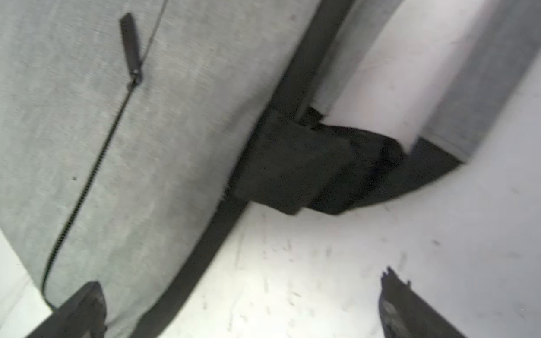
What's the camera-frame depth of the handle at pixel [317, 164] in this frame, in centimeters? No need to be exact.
11 cm
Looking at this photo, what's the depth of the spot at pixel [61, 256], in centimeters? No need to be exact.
14 cm
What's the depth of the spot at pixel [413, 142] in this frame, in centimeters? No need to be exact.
13 cm
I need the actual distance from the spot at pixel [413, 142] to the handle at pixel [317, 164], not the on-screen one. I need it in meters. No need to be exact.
0.04 m
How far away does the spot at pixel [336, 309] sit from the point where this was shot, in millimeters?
136 mm
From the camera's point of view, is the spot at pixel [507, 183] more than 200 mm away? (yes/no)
No
